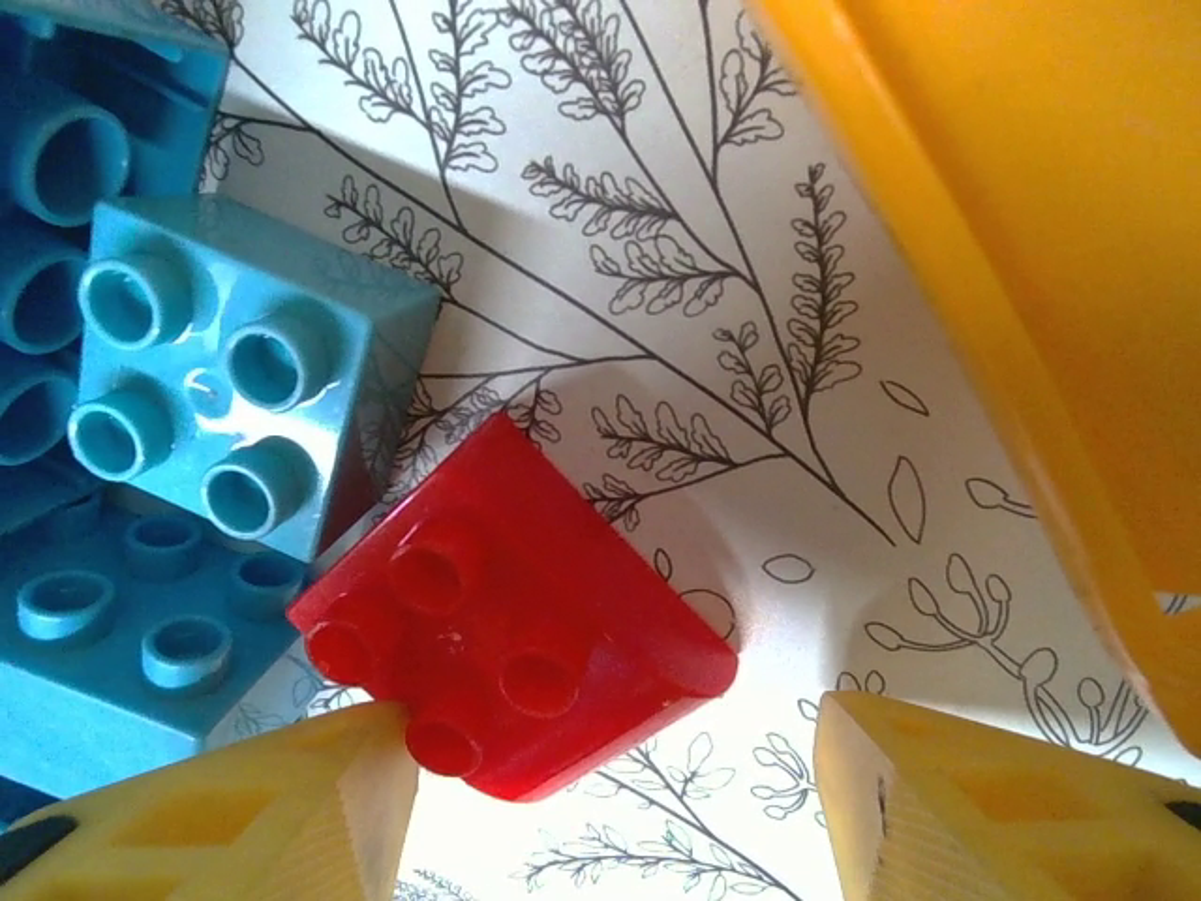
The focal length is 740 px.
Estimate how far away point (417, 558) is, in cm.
8.0
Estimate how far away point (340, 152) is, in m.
0.09
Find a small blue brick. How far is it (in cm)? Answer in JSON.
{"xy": [252, 348], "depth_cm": 7.5}
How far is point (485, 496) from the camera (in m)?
0.08
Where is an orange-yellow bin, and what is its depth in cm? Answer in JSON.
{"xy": [1019, 132], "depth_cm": 7.3}
